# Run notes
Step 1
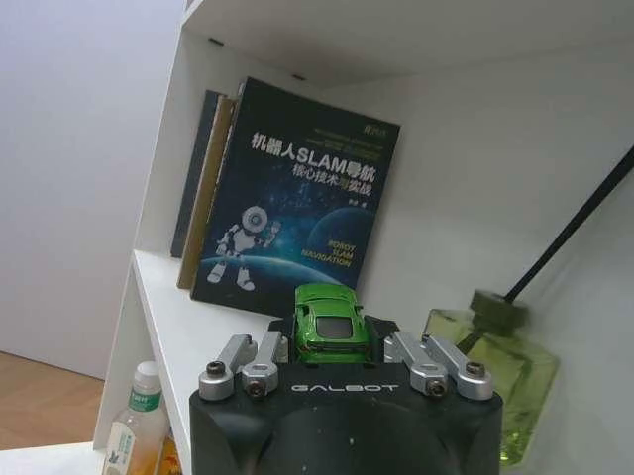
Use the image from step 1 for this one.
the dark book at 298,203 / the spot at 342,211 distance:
4.8 centimeters
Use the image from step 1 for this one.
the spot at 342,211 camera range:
42.1 centimeters
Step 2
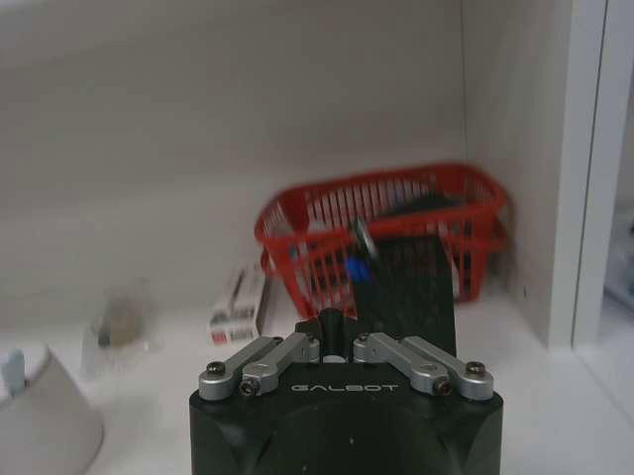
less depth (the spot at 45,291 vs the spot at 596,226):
The spot at 596,226
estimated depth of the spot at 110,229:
58.7 centimeters
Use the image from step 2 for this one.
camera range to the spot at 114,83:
48.7 centimeters
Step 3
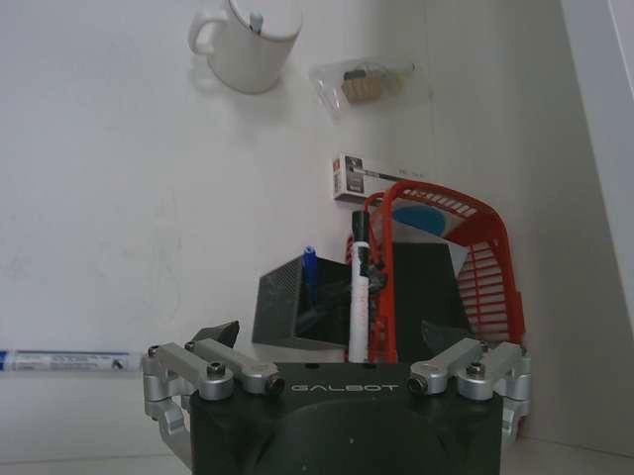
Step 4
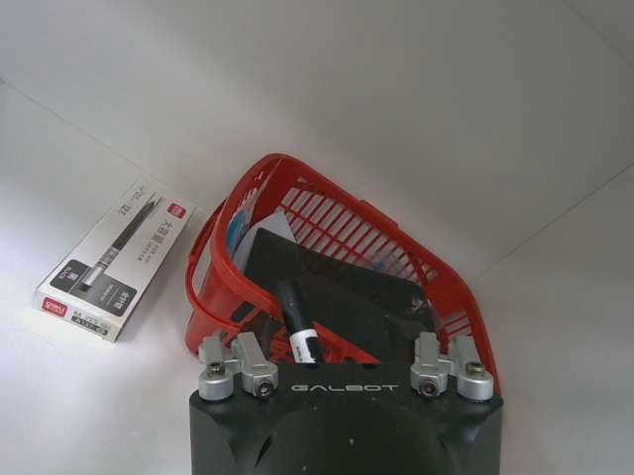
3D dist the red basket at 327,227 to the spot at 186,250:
13.4 centimeters
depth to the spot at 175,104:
34.4 centimeters
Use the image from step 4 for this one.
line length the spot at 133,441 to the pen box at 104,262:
12.3 centimeters
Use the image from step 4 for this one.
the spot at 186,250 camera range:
35.8 centimeters
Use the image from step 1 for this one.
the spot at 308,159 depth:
41.2 centimeters
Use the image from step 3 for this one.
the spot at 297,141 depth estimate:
49.7 centimeters
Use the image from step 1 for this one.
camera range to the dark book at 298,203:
42.0 centimeters
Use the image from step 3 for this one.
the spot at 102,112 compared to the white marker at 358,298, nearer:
The white marker at 358,298
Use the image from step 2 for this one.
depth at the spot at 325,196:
52.3 centimeters
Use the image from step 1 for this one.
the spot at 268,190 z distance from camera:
41.7 centimeters
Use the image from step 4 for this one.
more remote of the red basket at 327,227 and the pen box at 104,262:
The red basket
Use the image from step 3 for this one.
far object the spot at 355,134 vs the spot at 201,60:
The spot at 355,134
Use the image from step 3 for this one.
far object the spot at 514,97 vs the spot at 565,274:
The spot at 514,97
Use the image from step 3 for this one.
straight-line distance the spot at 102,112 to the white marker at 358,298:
31.8 centimeters
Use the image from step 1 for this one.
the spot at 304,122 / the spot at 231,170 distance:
9.1 centimeters
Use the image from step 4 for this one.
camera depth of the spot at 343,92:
31.4 centimeters
